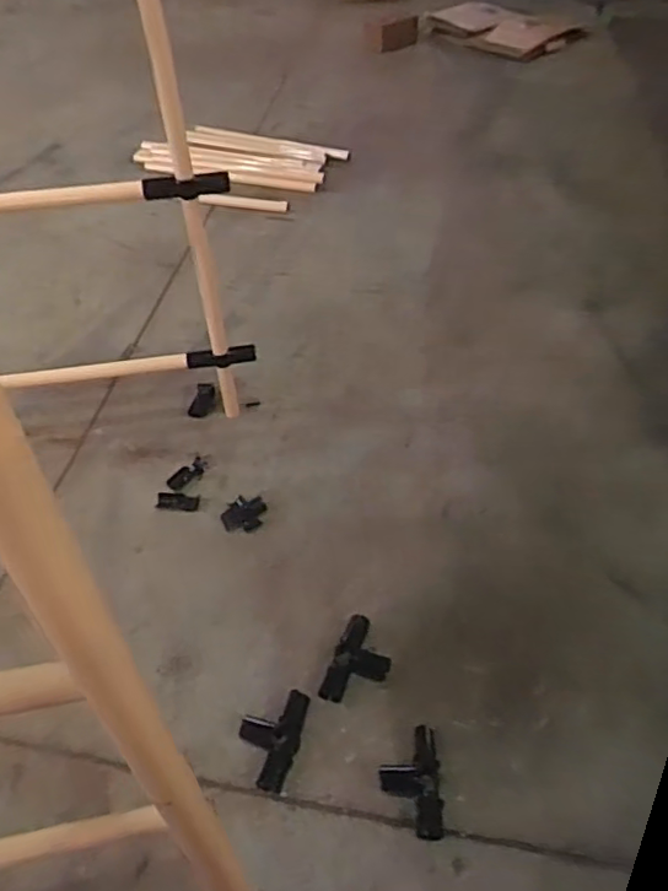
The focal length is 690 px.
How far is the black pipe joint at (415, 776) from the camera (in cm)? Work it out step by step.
Endpoints: (418, 725), (430, 840)
Real span ≈ 16.1 cm
Span in pixels = √((430 − 418)² + (840 − 725)²) = 116 px
Distance = focal length × real span ÷ span in pixels = 690 × 16.1 ÷ 116 = 95.8 cm
